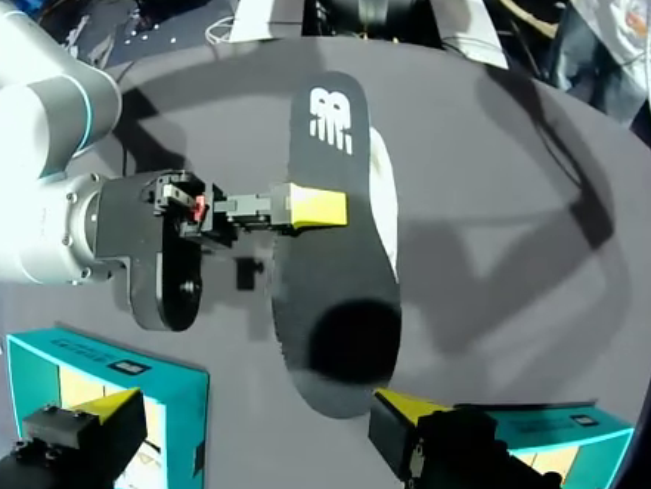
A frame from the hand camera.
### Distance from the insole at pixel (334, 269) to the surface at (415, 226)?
Roughly 11.0 inches.

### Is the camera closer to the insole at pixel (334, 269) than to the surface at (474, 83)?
Yes.

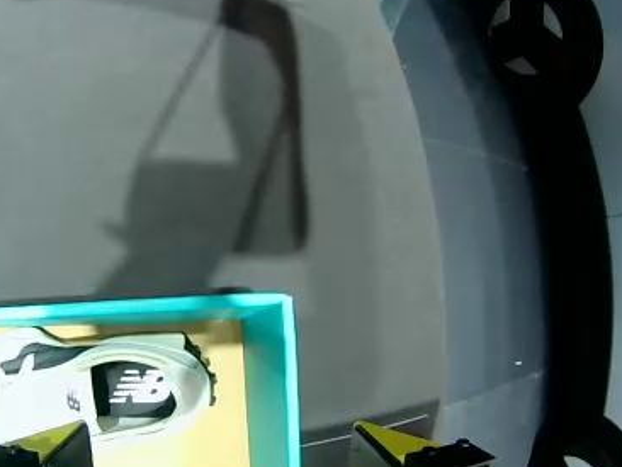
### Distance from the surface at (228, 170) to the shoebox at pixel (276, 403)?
Roughly 9.9 inches.

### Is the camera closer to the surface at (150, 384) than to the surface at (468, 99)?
Yes.

